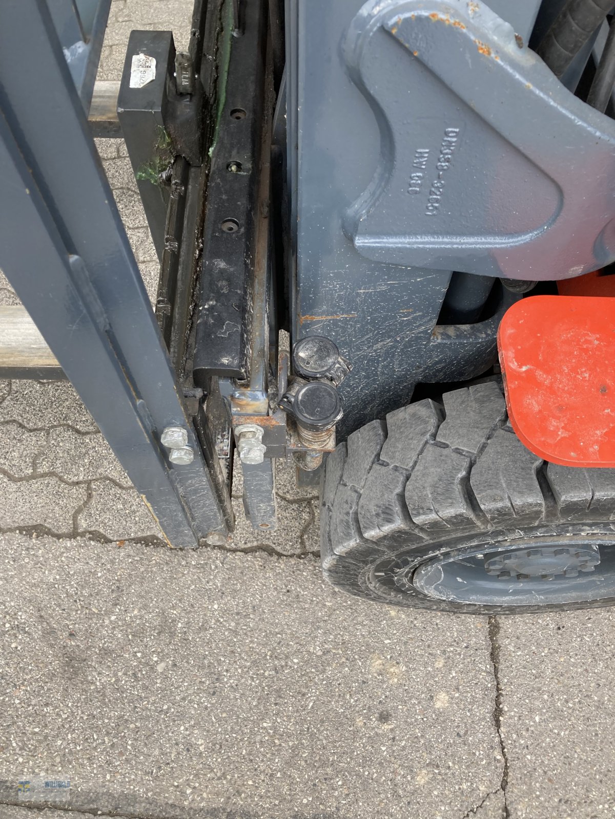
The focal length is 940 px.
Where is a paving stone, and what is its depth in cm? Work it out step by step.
Position in the image: (80, 456)
Opposite edges: (0, 430), (128, 477)
Size in pixels = √((128 − 0)² + (477 − 430)²) = 136 px
Real size ≈ 21.3 cm
Distance = focal length × real size ÷ size in pixels = 940 × 21.3 ÷ 136 = 147.2 cm
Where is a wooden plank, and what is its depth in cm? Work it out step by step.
Position in the image: (104, 109)
Opposite edges: (104, 136), (106, 80)
Size in pixels = √((106 − 104)² + (136 − 80)²) = 56 px
Real size ≈ 7.9 cm
Distance = focal length × real size ÷ size in pixels = 940 × 7.9 ÷ 56 = 132.6 cm
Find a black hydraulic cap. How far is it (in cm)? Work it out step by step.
Position in the image: (319, 360)
Opposite edges: (293, 347), (348, 372)
Size in pixels = √((348 − 293)² + (372 − 347)²) = 60 px
Real size ≈ 6.5 cm
Distance = focal length × real size ÷ size in pixels = 940 × 6.5 ÷ 60 = 101.8 cm
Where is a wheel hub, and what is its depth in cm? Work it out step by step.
Position in the image: (542, 563)
Opposite edges: (485, 567), (599, 559)
Size in pixels = √((599 − 485)² + (567 − 559)²) = 114 px
Real size ≈ 15.3 cm
Distance = focal length × real size ÷ size in pixels = 940 × 15.3 ÷ 114 = 126.2 cm
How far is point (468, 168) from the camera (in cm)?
84.6
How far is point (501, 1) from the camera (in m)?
0.765
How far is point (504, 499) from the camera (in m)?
0.997
